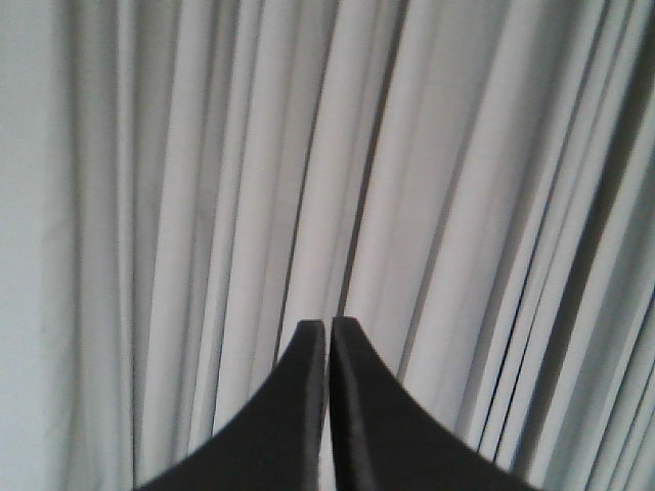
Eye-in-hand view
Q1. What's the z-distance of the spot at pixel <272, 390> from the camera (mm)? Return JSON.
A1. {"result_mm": 85}

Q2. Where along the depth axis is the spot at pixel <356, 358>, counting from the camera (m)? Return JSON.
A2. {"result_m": 0.10}

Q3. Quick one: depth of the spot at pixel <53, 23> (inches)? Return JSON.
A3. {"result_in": 29}

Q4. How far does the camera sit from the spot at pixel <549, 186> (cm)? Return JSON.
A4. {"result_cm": 88}

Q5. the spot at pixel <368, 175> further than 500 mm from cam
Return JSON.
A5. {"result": true}

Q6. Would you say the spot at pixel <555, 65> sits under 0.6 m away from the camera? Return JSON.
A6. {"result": false}

